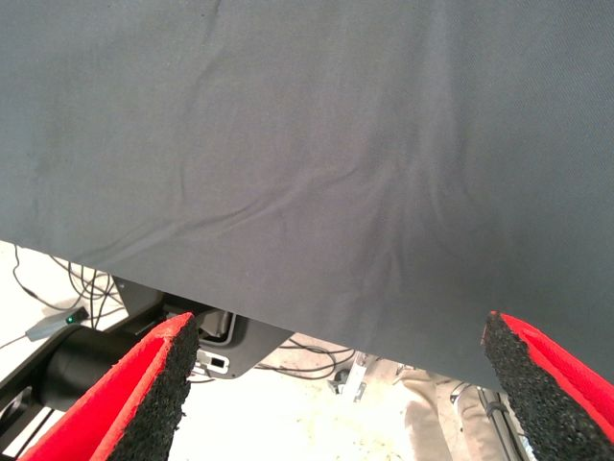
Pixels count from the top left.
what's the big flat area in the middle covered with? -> dark grey fabric
From the camera's point of view, is the mat at (307, 144) more than 110 mm away? -> Yes.
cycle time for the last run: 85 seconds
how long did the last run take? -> 85 seconds
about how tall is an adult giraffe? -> around 5 metres
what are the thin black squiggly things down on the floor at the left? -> cables
Guess how far the spot at pixel (591, 417) is from the lens. Reply in plain English. -> Maybe 64 mm.
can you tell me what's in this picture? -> a view looking down past two red and black gripper fingers at a slightly wrinkled dark grey cloth surface, with cables and some equipment on the pale floor below.
